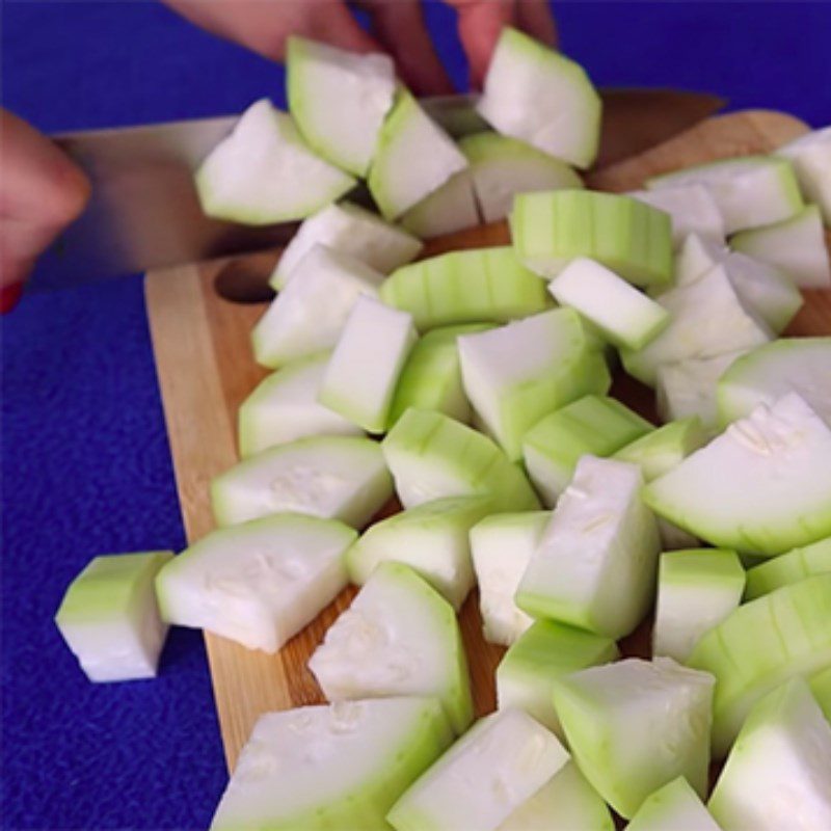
Order the cut vegetable cube at 258,580 and the knife at 177,219 by distance to the camera: which is closest? Reply in plain English.
Answer:
The cut vegetable cube at 258,580 and the knife at 177,219 differ in depth, and the closer of them is the cut vegetable cube.
From the image, estimate how long the cut vegetable cube at 258,580 really is. Measure in cm. Reply in plain English.
Answer:
In the real world, the longest dimension of the cut vegetable cube at 258,580 is about 4.7 cm.
I'm curious how wide the knife at 177,219 is. Measure in cm. Reply in plain English.
Answer:
A gripper closing on the knife at 177,219 needs an opening of about 3.8 cm.
To pick up the cut vegetable cube at 258,580, how wide is it across (cm)? Reply in plain English.
Answer:
The true width of the cut vegetable cube at 258,580 is 3.0 cm.
How far is the cut vegetable cube at 258,580 away from the knife at 177,219 (cm)? Reply in plain English.
Answer:
The segment joining the cut vegetable cube at 258,580 and the knife at 177,219 has a length of 14.8 cm.
